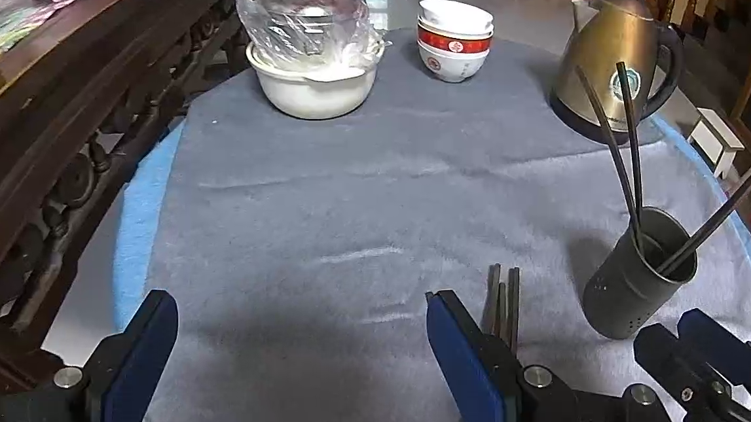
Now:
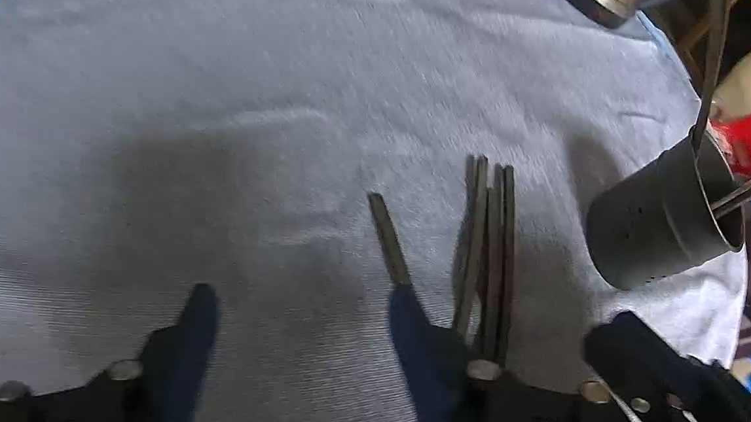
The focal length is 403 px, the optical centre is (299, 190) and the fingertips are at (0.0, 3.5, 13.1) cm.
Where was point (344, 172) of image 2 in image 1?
[411, 281]
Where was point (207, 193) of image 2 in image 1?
[331, 295]
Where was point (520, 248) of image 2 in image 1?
[524, 320]
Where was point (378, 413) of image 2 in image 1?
[433, 408]
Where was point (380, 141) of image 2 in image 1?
[433, 263]
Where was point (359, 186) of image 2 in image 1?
[420, 289]
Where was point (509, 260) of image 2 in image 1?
[517, 325]
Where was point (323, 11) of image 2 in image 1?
[396, 184]
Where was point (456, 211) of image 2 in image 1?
[481, 299]
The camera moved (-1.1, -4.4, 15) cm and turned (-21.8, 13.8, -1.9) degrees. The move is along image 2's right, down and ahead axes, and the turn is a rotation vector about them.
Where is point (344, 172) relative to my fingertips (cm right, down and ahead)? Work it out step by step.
Same point in image 1: (411, 281)
Lens distortion: too large to triangulate
Depth ≈ 20.9 cm
Right of the camera = (x - centre x) · depth / focal length = (344 - 299) · 20.9 / 403 = 2.3 cm
Down from the camera = (y - centre y) · depth / focal length = (172 - 190) · 20.9 / 403 = -0.9 cm
Offset = (right, down, depth) - fingertips = (2.3, -0.9, 20.9) - (0.0, 3.5, 13.1) = (2.3, -4.4, 7.8) cm
Between the fingers? no
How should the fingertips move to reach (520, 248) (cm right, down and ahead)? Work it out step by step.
Same point in image 1: (524, 320)
Lens distortion: too large to triangulate
Depth ≈ 20.7 cm
Right of the camera ≈ 12.8 cm
Down from the camera ≈ 3.4 cm
Offset = (right, down, depth) - fingertips = (12.8, 3.4, 20.7) - (0.0, 3.5, 13.1) = (12.8, -0.1, 7.6) cm
Between the fingers? no
